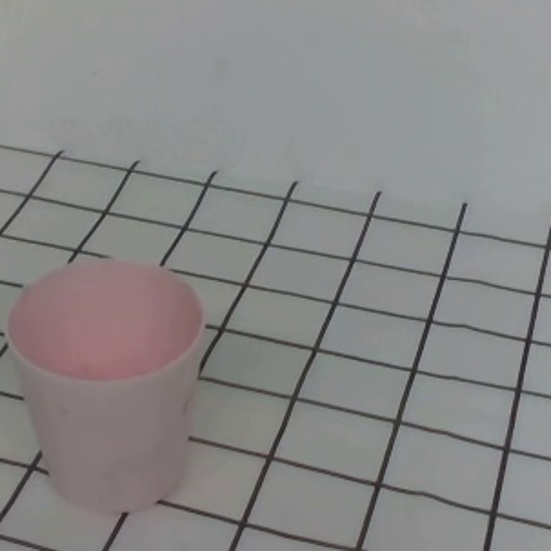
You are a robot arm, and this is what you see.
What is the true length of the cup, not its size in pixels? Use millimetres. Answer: ~102 mm
